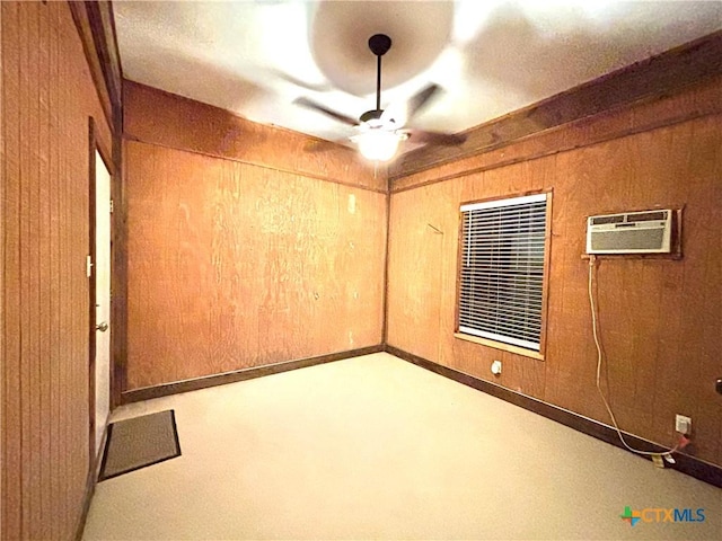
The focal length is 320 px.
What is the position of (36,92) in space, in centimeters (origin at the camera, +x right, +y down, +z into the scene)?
(-97, -53, 96)

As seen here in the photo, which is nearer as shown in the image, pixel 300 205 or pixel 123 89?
pixel 123 89

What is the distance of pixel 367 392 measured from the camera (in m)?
3.09

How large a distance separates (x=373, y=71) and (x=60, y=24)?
1.73 m

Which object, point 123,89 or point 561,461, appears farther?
point 123,89

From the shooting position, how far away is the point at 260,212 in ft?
10.9

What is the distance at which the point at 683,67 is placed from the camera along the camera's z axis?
6.59 ft

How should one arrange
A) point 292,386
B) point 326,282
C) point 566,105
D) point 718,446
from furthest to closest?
point 326,282, point 292,386, point 566,105, point 718,446

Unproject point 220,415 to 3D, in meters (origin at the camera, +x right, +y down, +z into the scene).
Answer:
(-1.13, 1.16, 2.59)

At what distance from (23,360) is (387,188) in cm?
389

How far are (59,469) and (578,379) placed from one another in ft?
10.1

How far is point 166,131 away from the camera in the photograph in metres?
2.79

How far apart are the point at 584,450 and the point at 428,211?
2595mm

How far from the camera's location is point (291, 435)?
2.32m

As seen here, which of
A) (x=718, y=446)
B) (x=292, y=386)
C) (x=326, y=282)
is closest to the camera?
(x=718, y=446)

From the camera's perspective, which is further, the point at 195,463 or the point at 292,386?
the point at 292,386

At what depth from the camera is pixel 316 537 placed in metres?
1.48

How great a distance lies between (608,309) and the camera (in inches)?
91.9

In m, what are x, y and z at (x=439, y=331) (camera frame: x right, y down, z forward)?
(0.89, 0.69, 3.65)

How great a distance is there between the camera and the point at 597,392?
2.38 meters

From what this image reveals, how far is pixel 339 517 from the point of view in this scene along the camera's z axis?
1587 mm

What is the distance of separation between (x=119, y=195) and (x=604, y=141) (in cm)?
373

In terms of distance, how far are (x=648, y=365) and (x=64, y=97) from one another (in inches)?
135
